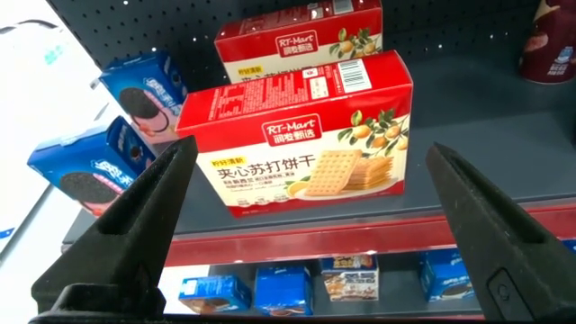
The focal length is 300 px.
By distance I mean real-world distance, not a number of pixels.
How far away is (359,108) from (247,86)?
0.105 metres

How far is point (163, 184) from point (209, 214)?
11.73 inches

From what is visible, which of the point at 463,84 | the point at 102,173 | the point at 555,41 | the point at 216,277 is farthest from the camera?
the point at 216,277

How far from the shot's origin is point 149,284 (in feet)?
0.273

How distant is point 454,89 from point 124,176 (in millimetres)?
461

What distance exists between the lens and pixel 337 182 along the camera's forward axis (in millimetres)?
308

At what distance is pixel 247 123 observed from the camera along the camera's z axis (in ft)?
0.818

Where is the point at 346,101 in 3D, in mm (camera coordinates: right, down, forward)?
(47, -53, 235)

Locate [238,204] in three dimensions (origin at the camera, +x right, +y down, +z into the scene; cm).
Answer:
(-5.8, 4.4, 34.3)

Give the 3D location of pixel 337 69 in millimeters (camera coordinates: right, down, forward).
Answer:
(44, -86, 260)

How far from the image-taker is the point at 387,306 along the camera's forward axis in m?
0.658

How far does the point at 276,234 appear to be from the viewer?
34.4 centimetres

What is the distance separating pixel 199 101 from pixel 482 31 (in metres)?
0.462

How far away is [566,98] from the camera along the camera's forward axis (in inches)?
14.78

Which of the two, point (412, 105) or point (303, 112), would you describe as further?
point (412, 105)

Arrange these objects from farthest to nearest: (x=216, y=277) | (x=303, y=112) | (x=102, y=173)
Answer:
(x=216, y=277)
(x=102, y=173)
(x=303, y=112)

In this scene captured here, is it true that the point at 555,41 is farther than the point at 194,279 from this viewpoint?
No

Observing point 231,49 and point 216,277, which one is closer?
point 231,49

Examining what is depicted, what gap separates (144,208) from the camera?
8.6 cm

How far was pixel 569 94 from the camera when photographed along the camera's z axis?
0.379 m

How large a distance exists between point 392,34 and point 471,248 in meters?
0.465

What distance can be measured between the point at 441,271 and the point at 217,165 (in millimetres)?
489

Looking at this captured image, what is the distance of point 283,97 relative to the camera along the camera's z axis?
248 mm
